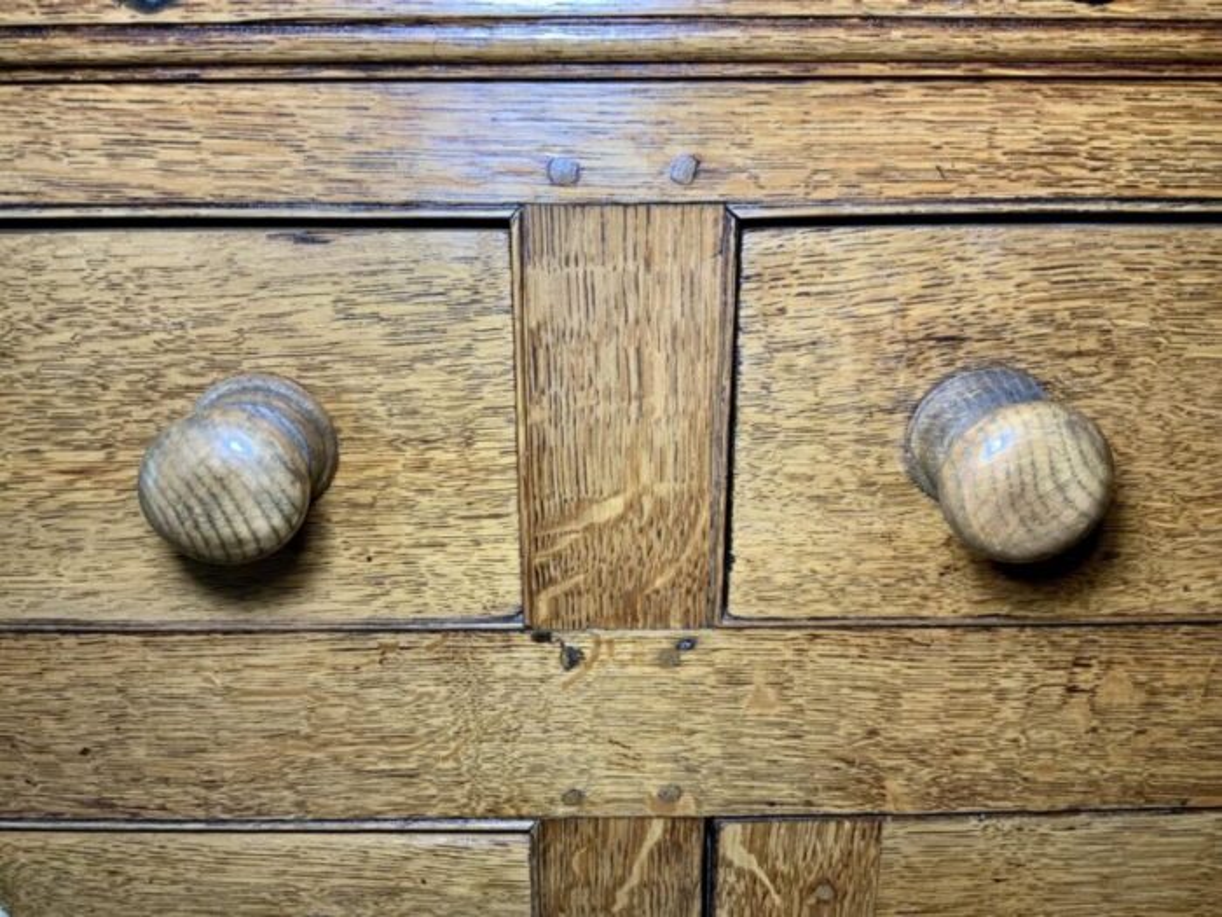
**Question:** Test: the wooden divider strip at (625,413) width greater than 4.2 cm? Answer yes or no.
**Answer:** yes

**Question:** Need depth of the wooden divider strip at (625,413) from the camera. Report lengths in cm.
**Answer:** 47.5 cm

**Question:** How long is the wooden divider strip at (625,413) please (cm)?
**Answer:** 11.5 cm

